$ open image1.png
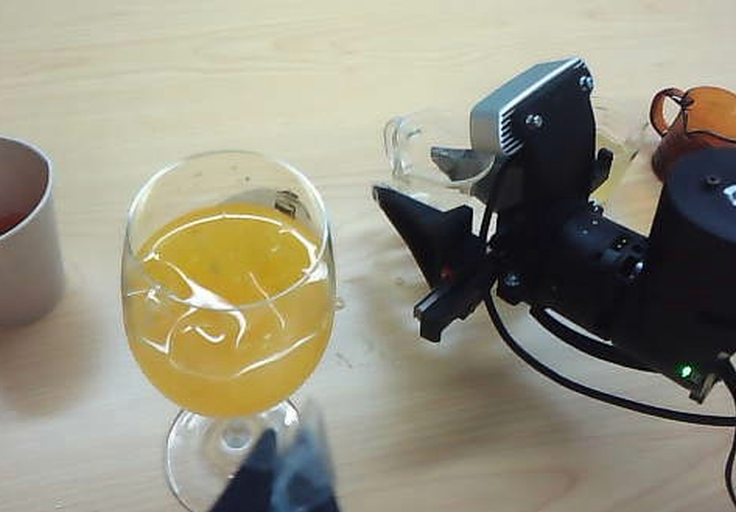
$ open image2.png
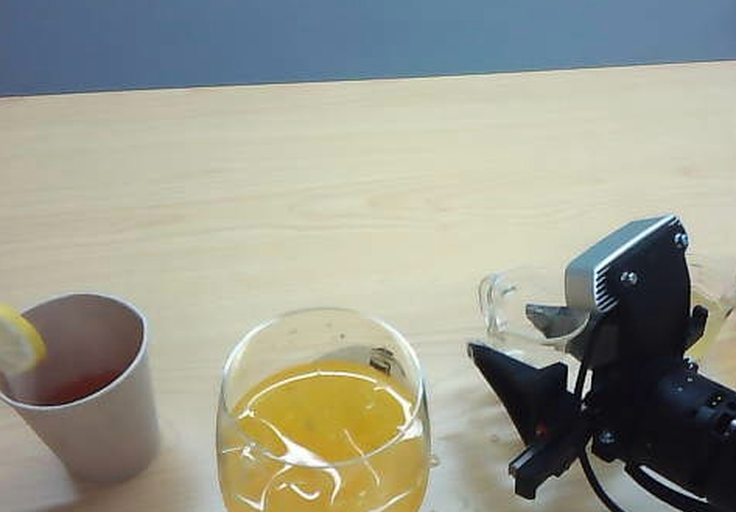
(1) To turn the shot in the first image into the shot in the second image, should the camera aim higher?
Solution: Yes.
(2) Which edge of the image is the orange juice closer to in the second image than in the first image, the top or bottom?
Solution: Bottom.
